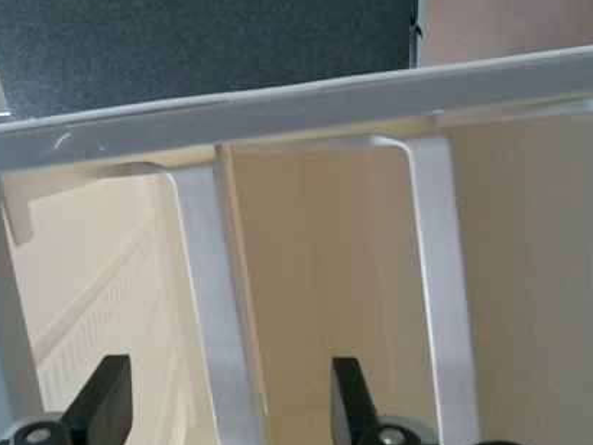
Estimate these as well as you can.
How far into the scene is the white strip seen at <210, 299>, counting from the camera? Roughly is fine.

16 cm

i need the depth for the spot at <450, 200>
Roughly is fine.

16 cm

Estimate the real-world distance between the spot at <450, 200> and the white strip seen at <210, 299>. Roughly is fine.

7 cm

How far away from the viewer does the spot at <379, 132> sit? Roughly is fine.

16 cm

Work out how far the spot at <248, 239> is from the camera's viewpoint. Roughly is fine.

31 cm

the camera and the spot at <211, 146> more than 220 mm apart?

no

